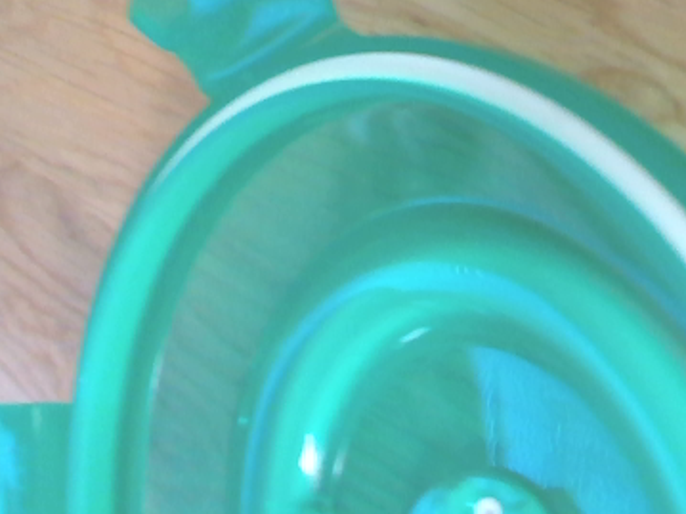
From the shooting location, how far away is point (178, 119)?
0.738 feet

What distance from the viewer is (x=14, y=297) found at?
0.274 metres

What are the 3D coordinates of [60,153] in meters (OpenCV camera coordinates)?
(-0.061, -0.022, 0.255)

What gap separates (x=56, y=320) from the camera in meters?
0.263

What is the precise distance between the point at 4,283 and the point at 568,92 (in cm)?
16.3

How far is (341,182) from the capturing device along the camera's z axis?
19.0cm

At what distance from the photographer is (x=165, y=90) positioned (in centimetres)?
22.7

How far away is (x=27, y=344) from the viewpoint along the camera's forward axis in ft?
0.894

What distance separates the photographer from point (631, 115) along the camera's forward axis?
0.507 feet

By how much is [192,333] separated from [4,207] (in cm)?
7.7

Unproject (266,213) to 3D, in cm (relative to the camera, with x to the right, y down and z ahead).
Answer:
(-1.3, -0.8, 20.1)

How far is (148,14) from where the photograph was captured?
0.737 feet

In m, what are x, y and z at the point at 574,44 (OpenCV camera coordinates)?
(0.032, -0.030, 0.160)

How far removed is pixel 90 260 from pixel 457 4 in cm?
11.1

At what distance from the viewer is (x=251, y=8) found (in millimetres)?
204
